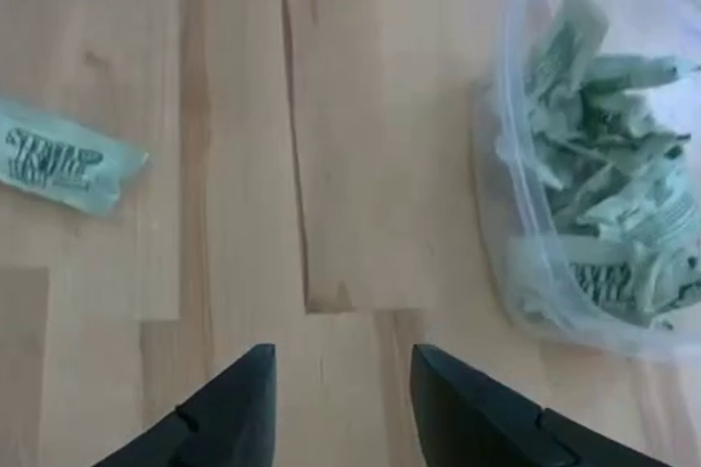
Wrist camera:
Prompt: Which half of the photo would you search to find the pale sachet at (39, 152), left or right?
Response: left

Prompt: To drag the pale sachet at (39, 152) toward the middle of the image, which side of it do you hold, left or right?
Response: right

